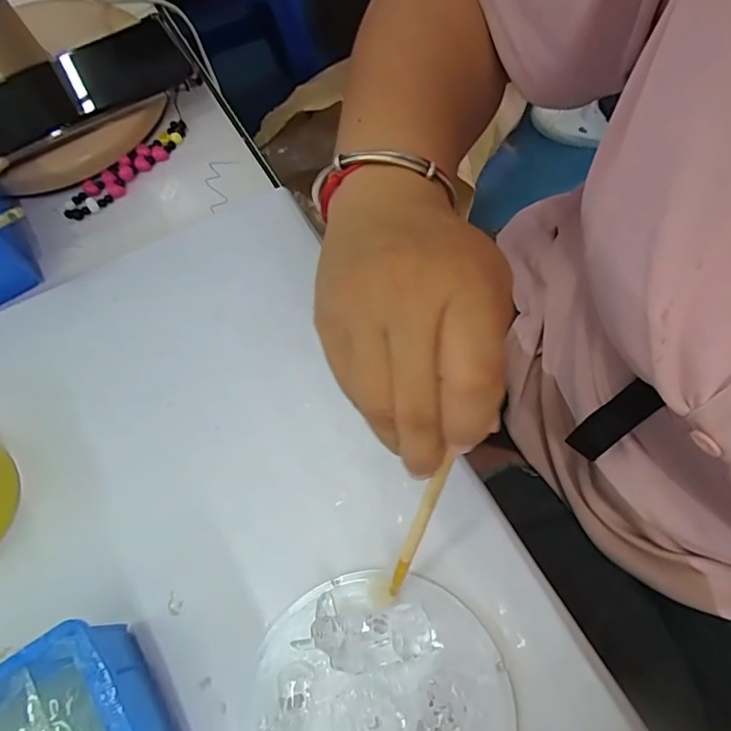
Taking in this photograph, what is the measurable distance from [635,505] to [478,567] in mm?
153

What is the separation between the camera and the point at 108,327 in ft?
1.148

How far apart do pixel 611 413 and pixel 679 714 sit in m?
0.211

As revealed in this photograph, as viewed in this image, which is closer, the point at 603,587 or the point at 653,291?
the point at 653,291

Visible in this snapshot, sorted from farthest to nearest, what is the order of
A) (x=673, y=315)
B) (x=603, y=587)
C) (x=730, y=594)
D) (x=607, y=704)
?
(x=603, y=587)
(x=730, y=594)
(x=607, y=704)
(x=673, y=315)

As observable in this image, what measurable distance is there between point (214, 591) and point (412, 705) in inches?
4.72

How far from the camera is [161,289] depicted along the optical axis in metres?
0.363

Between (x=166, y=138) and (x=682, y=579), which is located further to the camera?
(x=166, y=138)

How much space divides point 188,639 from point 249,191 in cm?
29.6

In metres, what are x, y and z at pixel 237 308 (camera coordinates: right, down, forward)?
(-0.084, -0.037, 0.358)

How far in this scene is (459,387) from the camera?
0.152 metres

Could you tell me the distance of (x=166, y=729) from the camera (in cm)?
24.8

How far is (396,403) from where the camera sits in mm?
172

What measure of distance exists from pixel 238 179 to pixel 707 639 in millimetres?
480

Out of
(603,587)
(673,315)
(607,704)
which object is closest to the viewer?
(673,315)

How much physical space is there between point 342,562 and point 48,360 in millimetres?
224

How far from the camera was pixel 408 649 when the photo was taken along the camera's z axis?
238 millimetres

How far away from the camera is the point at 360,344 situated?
0.180 metres

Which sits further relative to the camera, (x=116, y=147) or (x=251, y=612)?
(x=116, y=147)

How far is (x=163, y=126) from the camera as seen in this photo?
1.370 feet

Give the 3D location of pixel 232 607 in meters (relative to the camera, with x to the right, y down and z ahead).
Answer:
(-0.070, 0.129, 0.276)

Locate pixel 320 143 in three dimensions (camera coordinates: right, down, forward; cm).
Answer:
(-7.1, -37.0, 89.7)

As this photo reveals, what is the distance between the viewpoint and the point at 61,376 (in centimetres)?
33.5
